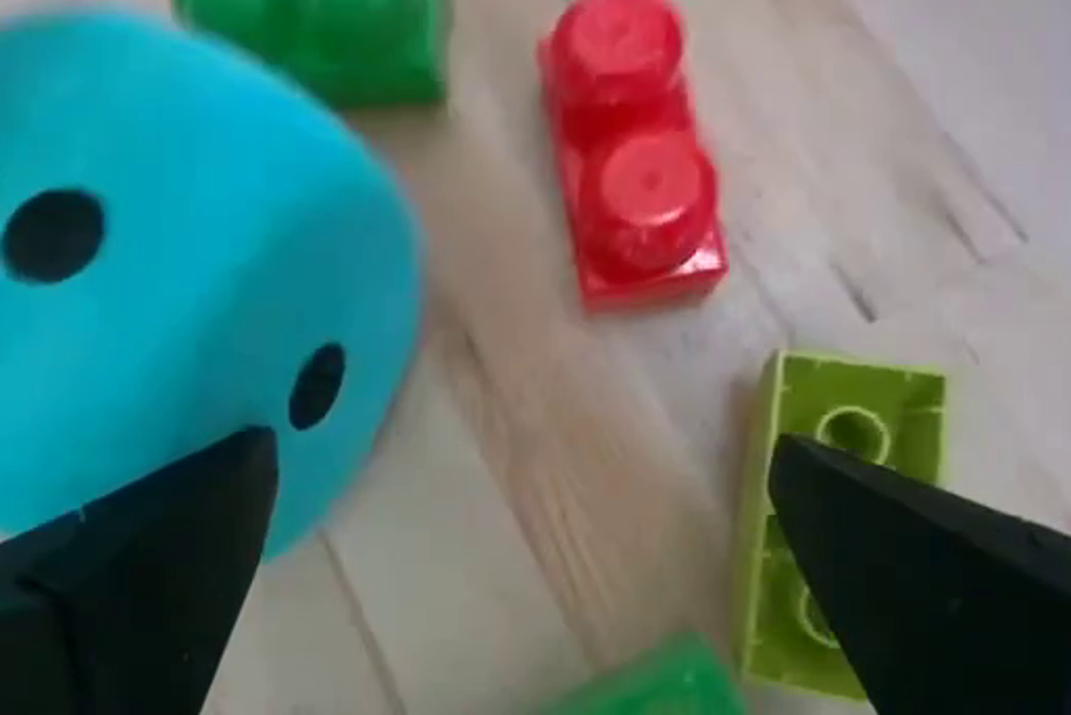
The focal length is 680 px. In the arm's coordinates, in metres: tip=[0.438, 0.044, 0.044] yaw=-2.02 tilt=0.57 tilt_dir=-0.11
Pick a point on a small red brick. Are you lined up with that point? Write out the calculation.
Small red brick: at (642, 153)
Going straight down, the gripper lands at: (556, 460)
Offset right in the image ≈ 0.021 m
Offset up in the image ≈ 0.058 m
Image right, in the arm's axes = (cos(yaw), sin(yaw)) = (cos(-2.02), sin(-2.02)) = (-0.434, -0.901)
Image up, in the arm's axes = (-sin(yaw), cos(yaw)) = (0.901, -0.434)
Move = offset right · image right + offset up · image up = 0.021 · (-0.434, -0.901) + 0.058 · (0.901, -0.434) = (0.043, -0.044) m
New position = tip + move = (0.438, 0.044) + (0.043, -0.044) = (0.481, 0.000) m
Distance to move = √(0.043² + (-0.044)²) = 0.062 m
Lined up (within 0.02 m)? 0.062 ≥ 0.02, so no
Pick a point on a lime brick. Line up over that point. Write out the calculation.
Lime brick: at (801, 399)
Going straight down, the gripper lands at: (556, 460)
Offset right in the image ≈ 0.050 m
Offset up in the image ≈ 0.012 m
Image right, in the arm's axes = (cos(yaw), sin(yaw)) = (cos(-2.02), sin(-2.02)) = (-0.434, -0.901)
Image up, in the arm's axes = (-sin(yaw), cos(yaw)) = (0.901, -0.434)
Move = offset right · image right + offset up · image up = 0.050 · (-0.434, -0.901) + 0.012 · (0.901, -0.434) = (-0.011, -0.050) m
New position = tip + move = (0.438, 0.044) + (-0.011, -0.050) = (0.427, -0.006) m
Distance to move = √((-0.011)² + (-0.050)²) = 0.051 m
Lined up to begin with (within 0.02 m)? 0.051 ≥ 0.02, so no
